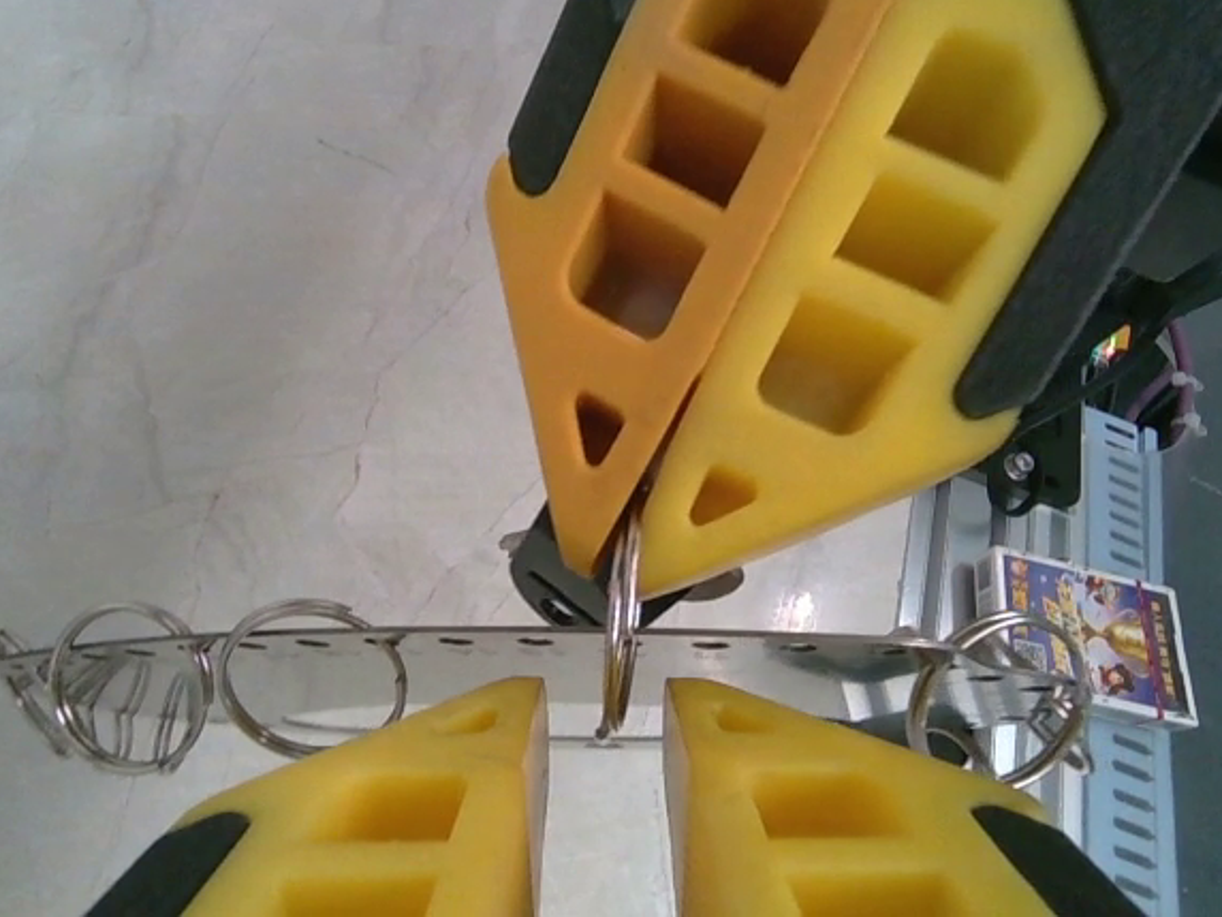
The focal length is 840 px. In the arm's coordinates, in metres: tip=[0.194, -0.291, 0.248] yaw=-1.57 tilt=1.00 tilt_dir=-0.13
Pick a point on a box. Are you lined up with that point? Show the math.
Box: pixel (1120, 618)
Where the gripper would land if it went straight down: (606, 724)
Error right in the picture ≈ 0.270 m
Error up in the picture ≈ 0.087 m
Picture right, in the arm's axes = (cos(yaw), sin(yaw)) = (cos(-1.57), sin(-1.57)) = (0.001, -1.000)
Picture up, in the arm's axes = (-sin(yaw), cos(yaw)) = (1.000, 0.001)
Move = error right * picture right + error up * picture up = 0.270 * (0.001, -1.000) + 0.087 * (1.000, 0.001) = (0.087, -0.270) m
New position = tip + move = (0.194, -0.291) + (0.087, -0.270) = (0.281, -0.561) m
Length of the move = sqrt(0.087^2 + (-0.270)^2) = 0.284 m
Lined up (within 0.02 m)? 0.284 >= 0.02, so no
